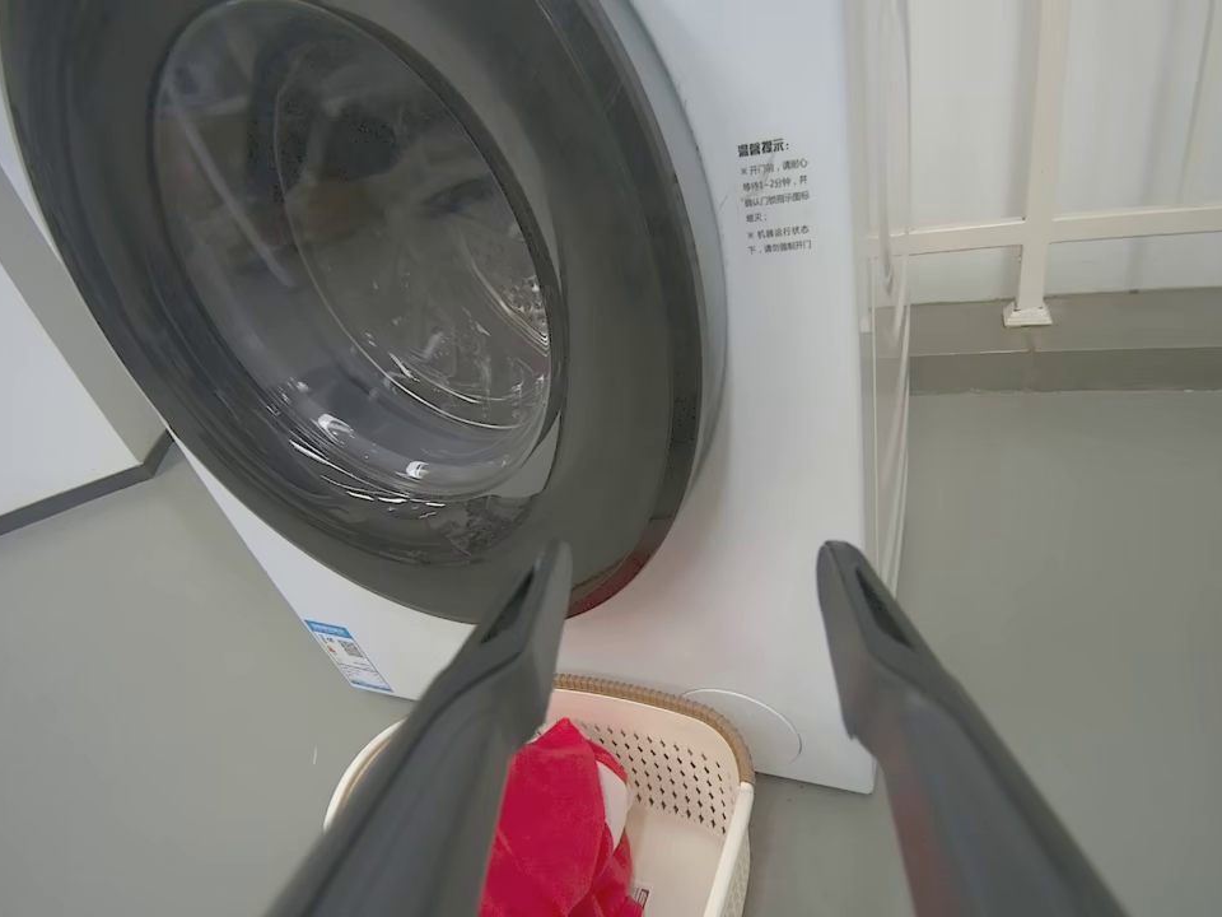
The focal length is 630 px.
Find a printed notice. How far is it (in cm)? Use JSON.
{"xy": [773, 167], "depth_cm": 27.5}
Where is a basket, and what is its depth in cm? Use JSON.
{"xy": [671, 740], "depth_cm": 48.3}
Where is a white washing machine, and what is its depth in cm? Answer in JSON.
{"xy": [423, 354], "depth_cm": 46.5}
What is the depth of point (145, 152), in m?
0.380
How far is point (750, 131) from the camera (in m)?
0.271
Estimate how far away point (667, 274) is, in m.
0.274
